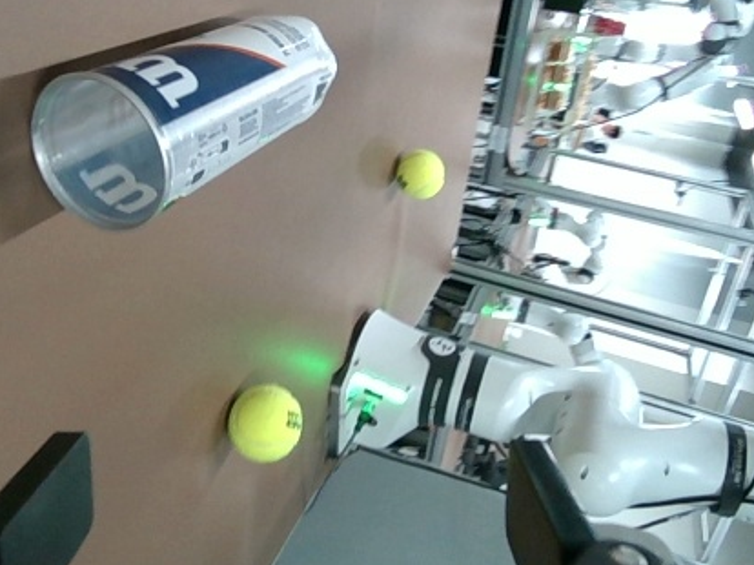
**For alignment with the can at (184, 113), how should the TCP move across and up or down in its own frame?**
left by 6.6 centimeters, up by 9.3 centimeters

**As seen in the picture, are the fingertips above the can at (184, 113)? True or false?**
false

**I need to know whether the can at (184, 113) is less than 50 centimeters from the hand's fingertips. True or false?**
true

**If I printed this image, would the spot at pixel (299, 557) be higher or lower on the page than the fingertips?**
lower

